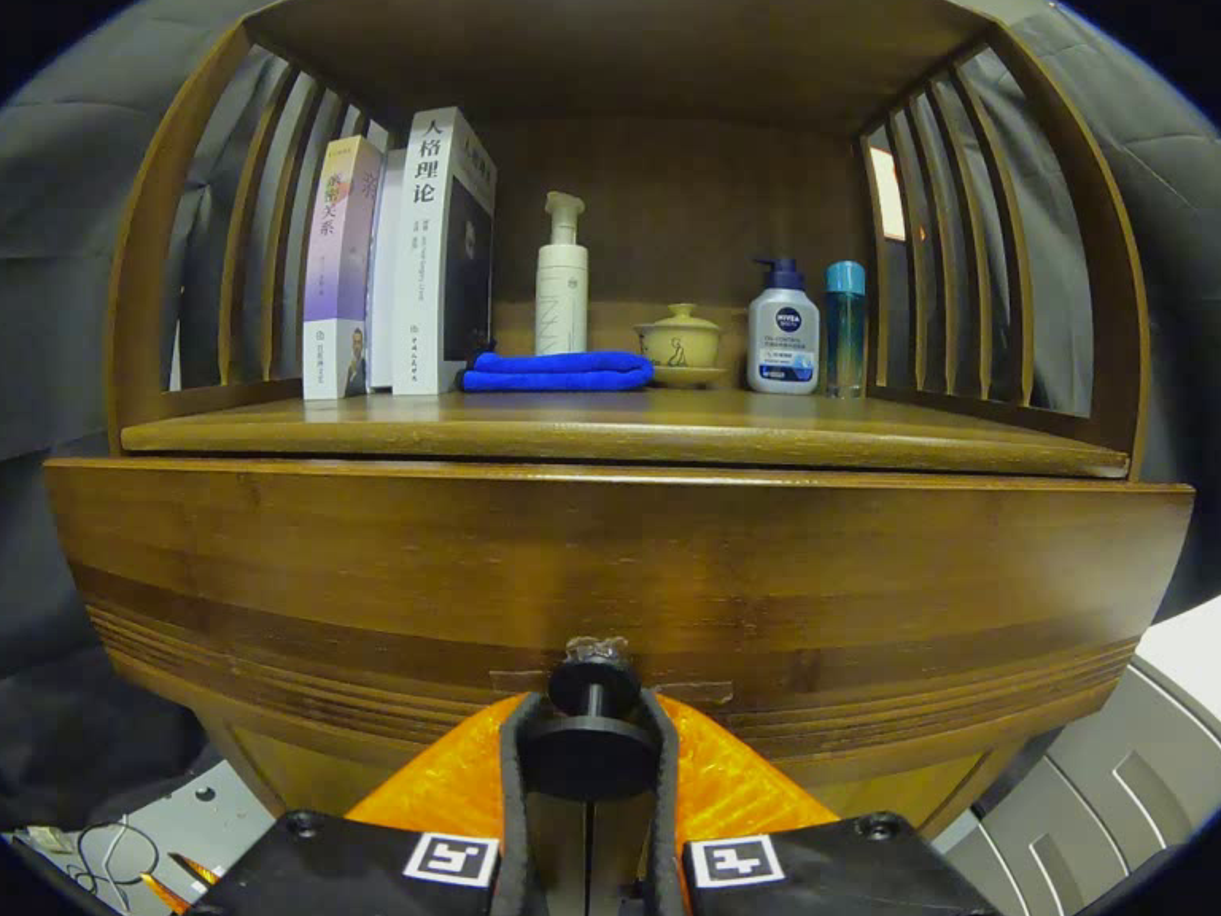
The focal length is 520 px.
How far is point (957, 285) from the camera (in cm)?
31.2
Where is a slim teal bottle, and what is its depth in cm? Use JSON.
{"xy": [841, 279], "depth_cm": 38.7}
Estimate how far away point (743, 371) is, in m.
0.493
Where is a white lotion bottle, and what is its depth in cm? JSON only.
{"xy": [560, 263], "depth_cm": 38.2}
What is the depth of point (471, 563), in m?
0.166
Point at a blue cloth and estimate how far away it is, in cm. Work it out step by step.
Position in the image: (573, 361)
Edges: (472, 363), (649, 363)
Size in the image = 649 - 472 = 177 px
Real size ~ 12.5 cm
Depth = focal length * real size / size in the image = 520 * 12.5 / 177 = 36.7 cm
